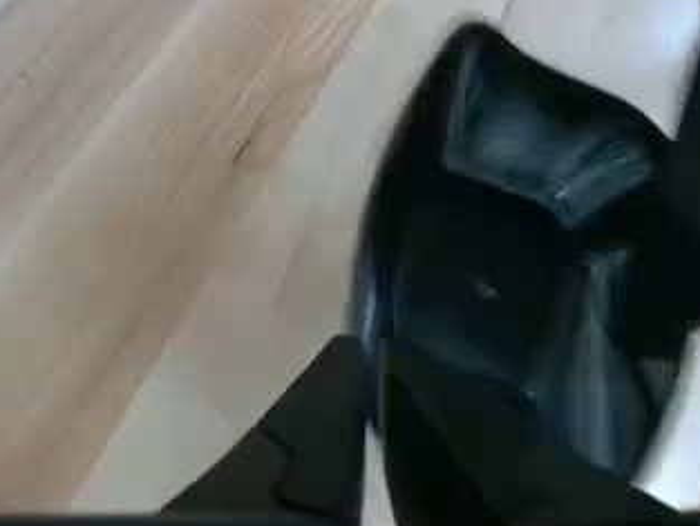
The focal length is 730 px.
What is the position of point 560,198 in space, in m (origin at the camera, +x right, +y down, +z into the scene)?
(0.044, -0.014, 0.155)

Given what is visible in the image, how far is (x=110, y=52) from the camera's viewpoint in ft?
0.587

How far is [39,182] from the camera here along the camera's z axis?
6.39 inches

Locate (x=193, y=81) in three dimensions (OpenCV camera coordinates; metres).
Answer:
(-0.042, -0.049, 0.191)

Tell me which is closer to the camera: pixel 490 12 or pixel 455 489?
pixel 455 489

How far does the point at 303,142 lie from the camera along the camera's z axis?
208mm

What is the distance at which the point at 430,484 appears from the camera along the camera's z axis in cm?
8.0

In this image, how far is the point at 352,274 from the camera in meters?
0.208

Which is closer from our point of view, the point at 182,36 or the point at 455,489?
the point at 455,489

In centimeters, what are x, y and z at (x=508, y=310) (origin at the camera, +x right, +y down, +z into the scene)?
(3.2, 0.9, 14.8)

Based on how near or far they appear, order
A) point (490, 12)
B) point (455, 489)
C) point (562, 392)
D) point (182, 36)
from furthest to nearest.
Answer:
1. point (490, 12)
2. point (182, 36)
3. point (562, 392)
4. point (455, 489)

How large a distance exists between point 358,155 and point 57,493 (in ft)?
0.406

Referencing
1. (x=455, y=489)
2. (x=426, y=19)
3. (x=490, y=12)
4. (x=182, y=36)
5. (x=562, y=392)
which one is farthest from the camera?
(x=490, y=12)

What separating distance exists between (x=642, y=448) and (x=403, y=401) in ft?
0.311

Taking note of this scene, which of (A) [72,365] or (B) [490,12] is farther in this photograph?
(B) [490,12]

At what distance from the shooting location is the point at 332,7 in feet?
0.733

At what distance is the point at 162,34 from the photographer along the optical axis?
188 millimetres

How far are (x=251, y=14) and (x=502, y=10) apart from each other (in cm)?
11.0

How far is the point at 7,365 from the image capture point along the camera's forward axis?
0.151 m

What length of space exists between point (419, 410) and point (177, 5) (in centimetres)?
15.0

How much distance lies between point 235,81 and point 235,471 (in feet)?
0.497

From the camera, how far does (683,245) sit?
0.150 metres

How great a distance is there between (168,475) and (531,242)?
0.318 feet
